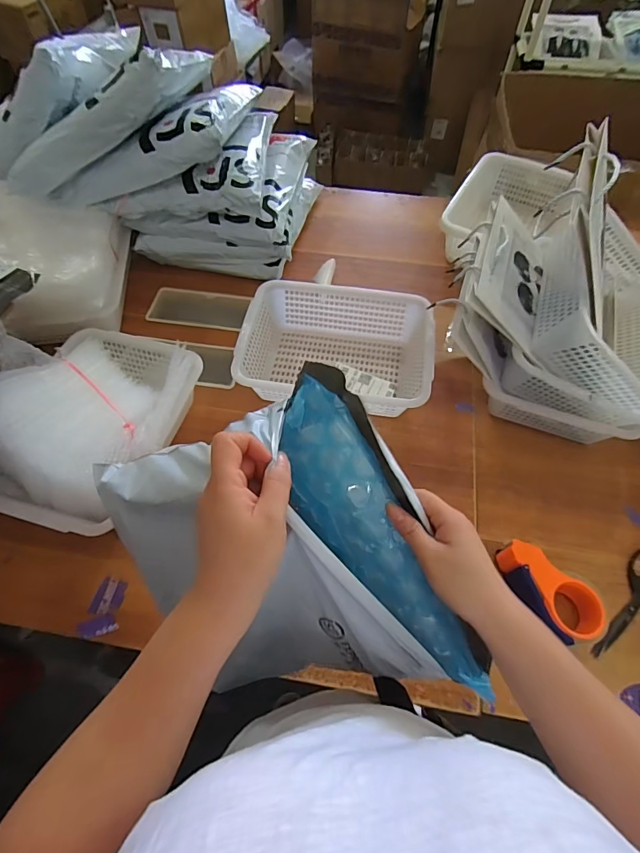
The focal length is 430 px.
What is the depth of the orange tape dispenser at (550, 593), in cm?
63.8
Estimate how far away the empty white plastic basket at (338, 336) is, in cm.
83.5
